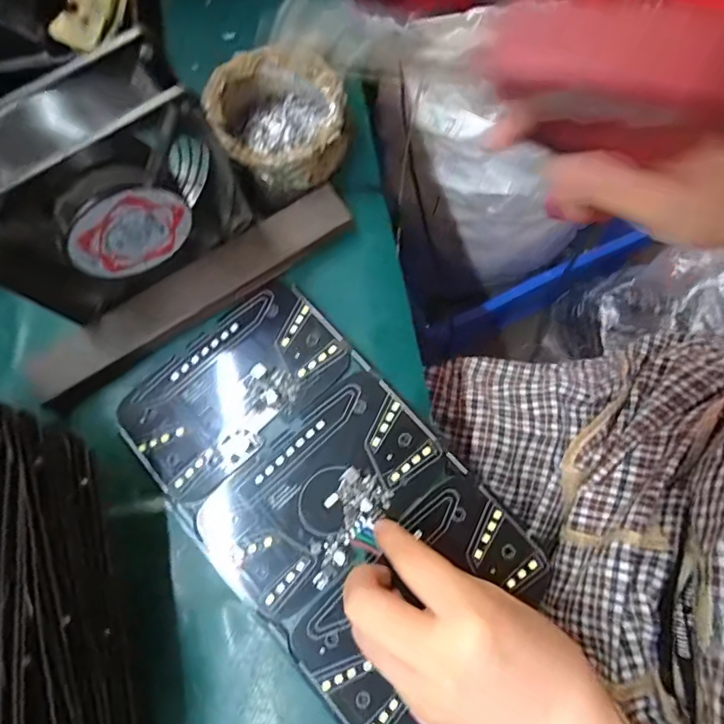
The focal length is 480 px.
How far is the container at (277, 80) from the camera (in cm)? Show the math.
Edges: (201, 101), (346, 101)
Physical size ≈ 9.1 cm
Size in pixels = 346 − 201 = 145 px
Distance from the camera = focal length × physical size ÷ size in pixels = 480 × 9.1 ÷ 145 = 30.1 cm
